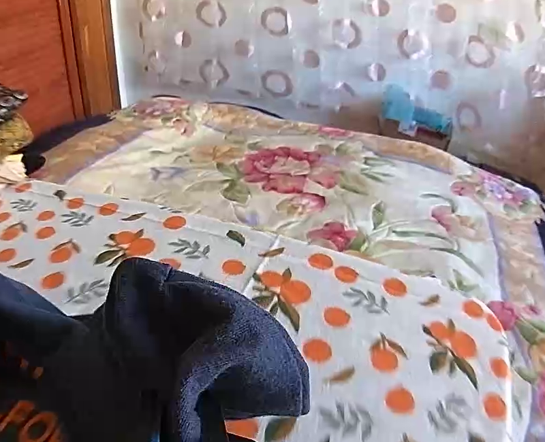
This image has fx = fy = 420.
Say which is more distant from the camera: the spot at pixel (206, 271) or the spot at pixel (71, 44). the spot at pixel (71, 44)
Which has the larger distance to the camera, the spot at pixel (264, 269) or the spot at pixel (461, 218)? the spot at pixel (461, 218)
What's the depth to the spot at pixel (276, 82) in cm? 201.7 centimeters
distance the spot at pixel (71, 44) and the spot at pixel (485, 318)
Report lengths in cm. 133.7 centimeters
